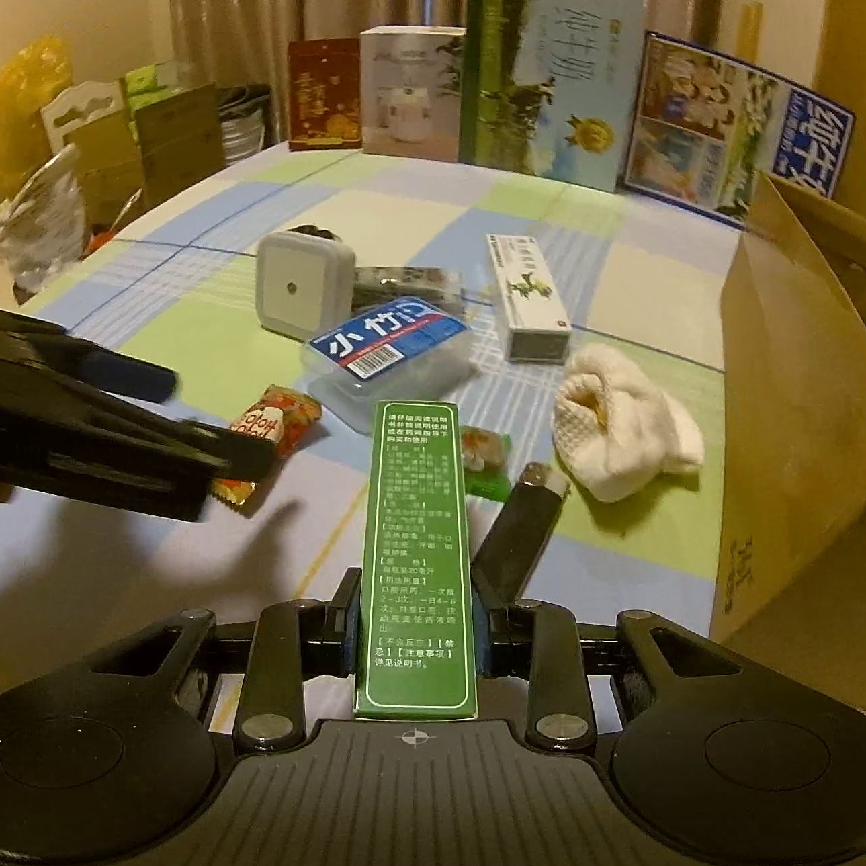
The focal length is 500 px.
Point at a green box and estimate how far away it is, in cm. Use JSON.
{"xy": [418, 554], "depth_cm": 12.4}
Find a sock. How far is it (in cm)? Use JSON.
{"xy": [624, 426], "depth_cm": 19.3}
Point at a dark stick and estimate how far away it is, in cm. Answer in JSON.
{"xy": [522, 527], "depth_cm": 20.7}
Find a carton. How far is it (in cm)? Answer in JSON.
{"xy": [819, 426], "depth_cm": 13.0}
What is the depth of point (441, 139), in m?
0.545
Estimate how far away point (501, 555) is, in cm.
19.8
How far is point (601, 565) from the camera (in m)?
0.204
